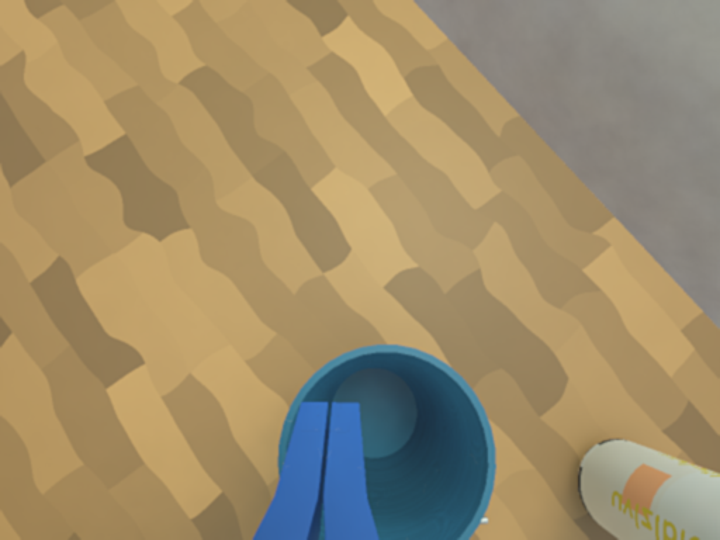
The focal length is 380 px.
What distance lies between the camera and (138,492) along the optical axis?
23.0 cm

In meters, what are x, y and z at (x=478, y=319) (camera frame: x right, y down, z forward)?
(0.079, 0.033, 0.253)

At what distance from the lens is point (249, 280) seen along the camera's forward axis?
0.836ft

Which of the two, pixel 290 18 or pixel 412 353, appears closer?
pixel 412 353

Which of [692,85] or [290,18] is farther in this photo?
[692,85]

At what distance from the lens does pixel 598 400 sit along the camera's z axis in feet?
0.80

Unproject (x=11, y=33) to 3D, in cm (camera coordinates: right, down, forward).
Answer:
(-25.9, -17.7, 28.5)

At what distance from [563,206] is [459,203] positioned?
7.3 centimetres

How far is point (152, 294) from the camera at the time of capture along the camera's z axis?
0.826 feet

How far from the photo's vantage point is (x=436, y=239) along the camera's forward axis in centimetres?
26.2

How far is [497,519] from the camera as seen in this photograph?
0.23 meters

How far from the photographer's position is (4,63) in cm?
28.0

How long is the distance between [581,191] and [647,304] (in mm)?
88

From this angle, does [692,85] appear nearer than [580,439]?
No

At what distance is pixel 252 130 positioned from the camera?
0.901ft

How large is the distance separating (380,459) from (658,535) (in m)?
0.14

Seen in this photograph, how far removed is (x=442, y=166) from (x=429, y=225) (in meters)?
0.04

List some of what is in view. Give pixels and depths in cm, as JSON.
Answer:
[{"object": "cup", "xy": [411, 440], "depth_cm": 23.0}, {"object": "can", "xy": [648, 494], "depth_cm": 18.1}]
